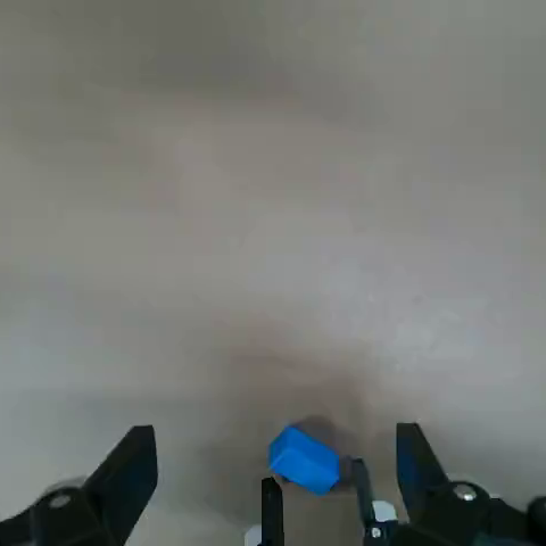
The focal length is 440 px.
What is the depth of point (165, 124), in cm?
21.2
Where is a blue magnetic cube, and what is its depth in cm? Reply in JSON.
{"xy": [300, 460], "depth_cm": 24.7}
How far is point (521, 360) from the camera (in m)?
0.264
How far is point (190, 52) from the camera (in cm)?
20.2
